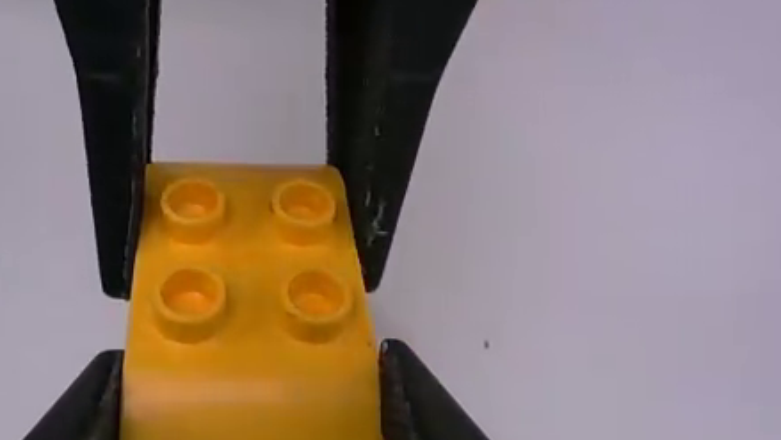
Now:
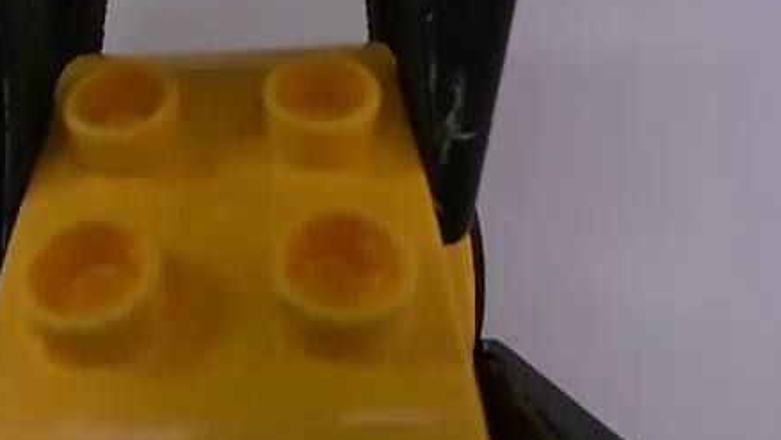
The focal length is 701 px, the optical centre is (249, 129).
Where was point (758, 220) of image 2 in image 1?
[475, 339]
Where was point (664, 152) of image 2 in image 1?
[445, 297]
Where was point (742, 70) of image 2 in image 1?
[502, 246]
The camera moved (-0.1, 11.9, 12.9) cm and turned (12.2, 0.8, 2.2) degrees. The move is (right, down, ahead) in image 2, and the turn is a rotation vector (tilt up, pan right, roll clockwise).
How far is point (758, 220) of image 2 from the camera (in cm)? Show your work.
Match in image 1: (475, 339)
Lens distortion: too large to triangulate
Depth by eye ≈ 12.4 cm
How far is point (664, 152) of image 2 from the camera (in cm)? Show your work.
Match in image 1: (445, 297)
Lens distortion: small
With the camera's turn undone = (445, 297) rotated by (-12.2, -0.8, -2.2) degrees = (459, 457)
Parallax in y = 457 - 152 = 305 px
Pixels from centre = 457 - 129 = 328 px
Depth = (focal length × move down - pixels from centre × move ahead) / parallax = (701 × 11.9 - 328 × 12.9) / 305 = (8341.9 - 4231.2) / 305 = 4110.7 / 305 = 13.5 cm
